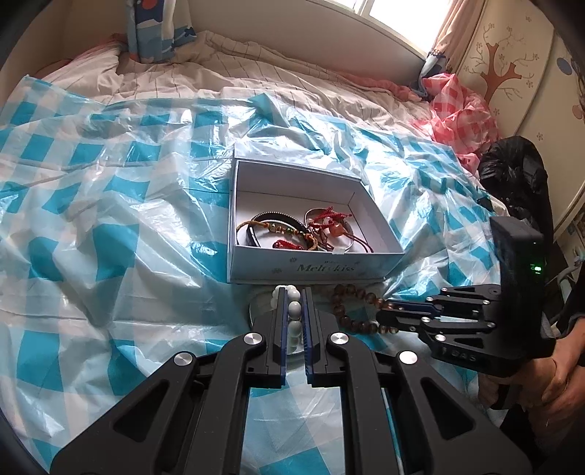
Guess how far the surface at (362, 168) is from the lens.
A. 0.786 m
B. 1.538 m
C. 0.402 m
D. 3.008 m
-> C.
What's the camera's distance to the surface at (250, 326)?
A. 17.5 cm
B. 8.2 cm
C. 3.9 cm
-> A.
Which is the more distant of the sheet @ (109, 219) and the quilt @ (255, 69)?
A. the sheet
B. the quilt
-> B.
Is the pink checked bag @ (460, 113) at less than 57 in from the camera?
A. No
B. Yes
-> B.
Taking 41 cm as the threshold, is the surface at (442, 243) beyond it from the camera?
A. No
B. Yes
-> A.
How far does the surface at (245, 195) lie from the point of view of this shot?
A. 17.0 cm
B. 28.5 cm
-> B.
